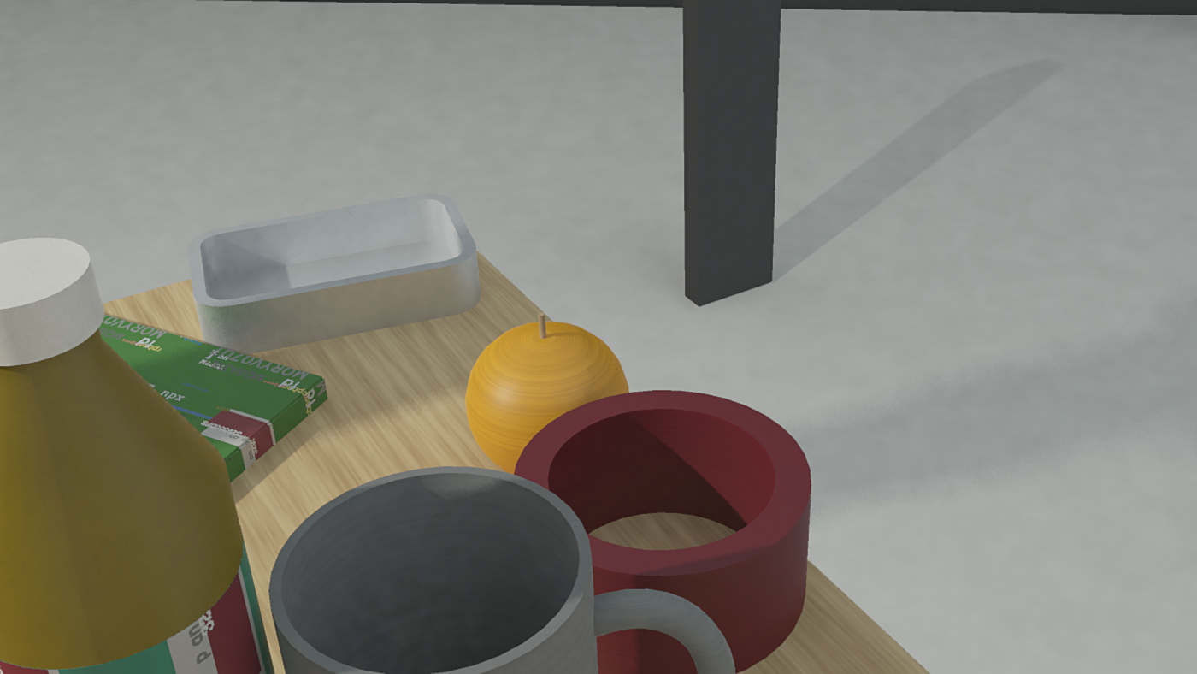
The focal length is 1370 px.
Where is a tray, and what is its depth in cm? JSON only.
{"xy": [331, 258], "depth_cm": 68.7}
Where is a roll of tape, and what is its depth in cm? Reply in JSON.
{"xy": [692, 477], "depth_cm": 50.3}
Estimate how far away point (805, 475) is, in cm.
45.3
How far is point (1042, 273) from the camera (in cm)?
223.0
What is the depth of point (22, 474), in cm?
28.1
